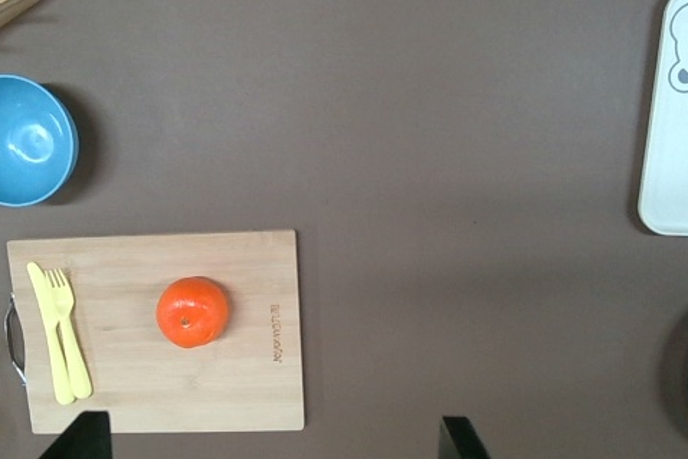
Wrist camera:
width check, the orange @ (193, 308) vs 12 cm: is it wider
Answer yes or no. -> no
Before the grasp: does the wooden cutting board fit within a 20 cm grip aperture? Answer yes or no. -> no
